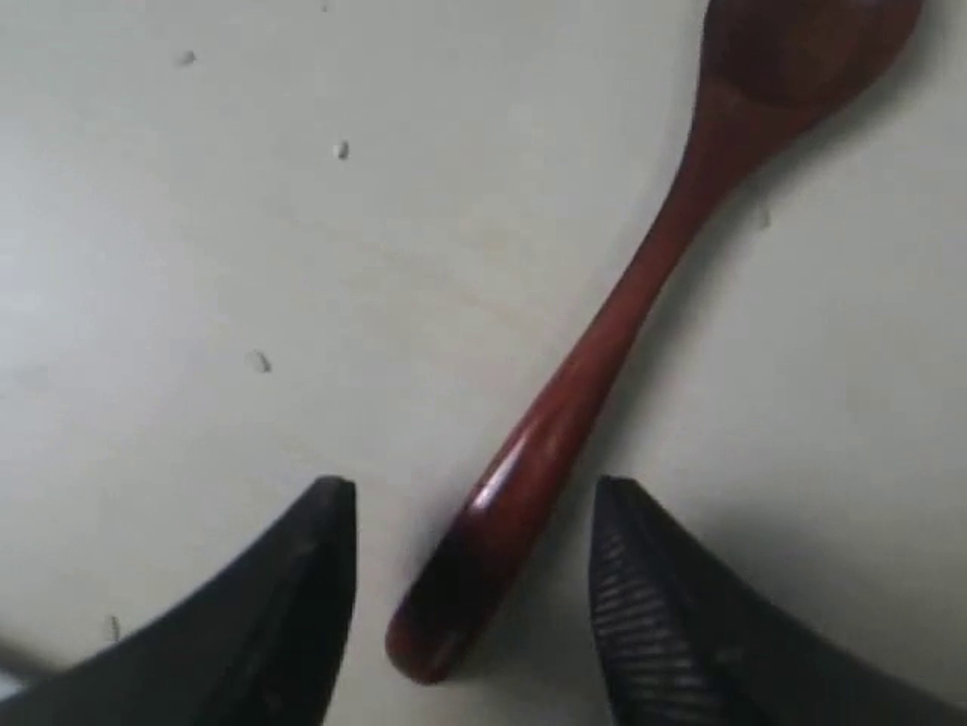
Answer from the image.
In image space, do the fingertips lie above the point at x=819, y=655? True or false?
true

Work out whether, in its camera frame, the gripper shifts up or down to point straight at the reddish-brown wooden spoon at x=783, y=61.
up

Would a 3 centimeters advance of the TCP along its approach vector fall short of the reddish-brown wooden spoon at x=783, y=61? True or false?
true

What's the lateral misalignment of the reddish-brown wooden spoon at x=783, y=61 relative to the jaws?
right 6.0 centimeters

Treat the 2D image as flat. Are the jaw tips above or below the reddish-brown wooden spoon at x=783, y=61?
below

